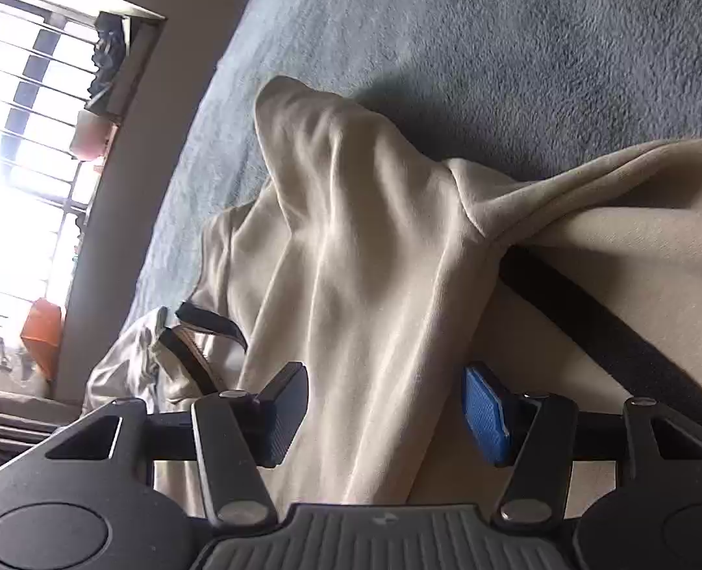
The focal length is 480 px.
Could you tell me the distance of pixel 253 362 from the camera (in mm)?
294

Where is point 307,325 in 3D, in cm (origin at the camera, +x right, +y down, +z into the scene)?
(-2.4, 2.2, 26.6)

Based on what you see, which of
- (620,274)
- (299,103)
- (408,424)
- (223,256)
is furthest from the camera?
(223,256)

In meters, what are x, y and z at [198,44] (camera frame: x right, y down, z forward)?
(-0.490, -0.741, 1.329)

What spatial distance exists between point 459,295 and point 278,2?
564mm

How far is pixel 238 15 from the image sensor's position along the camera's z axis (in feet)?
4.37

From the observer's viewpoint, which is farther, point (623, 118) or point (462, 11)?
point (462, 11)

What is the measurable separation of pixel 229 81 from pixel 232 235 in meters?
0.38

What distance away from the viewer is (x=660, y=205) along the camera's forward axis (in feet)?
0.39

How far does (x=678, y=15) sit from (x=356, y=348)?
0.19 meters

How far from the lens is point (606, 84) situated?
0.15 m

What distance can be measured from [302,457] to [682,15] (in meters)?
0.26

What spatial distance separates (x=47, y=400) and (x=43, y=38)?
5.027 feet

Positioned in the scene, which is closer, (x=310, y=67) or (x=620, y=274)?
(x=620, y=274)

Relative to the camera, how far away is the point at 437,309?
0.16 m

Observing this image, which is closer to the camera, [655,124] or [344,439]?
[655,124]

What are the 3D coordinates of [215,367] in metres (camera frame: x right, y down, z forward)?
(-0.114, 0.069, 0.391)

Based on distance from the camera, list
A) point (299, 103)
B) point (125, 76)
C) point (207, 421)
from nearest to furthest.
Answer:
point (207, 421), point (299, 103), point (125, 76)

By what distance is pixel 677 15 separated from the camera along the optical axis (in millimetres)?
121

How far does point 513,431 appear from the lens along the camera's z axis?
0.287ft

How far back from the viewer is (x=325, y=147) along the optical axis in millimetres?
243

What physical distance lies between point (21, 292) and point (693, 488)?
259.5 centimetres

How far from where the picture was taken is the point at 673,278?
0.364ft
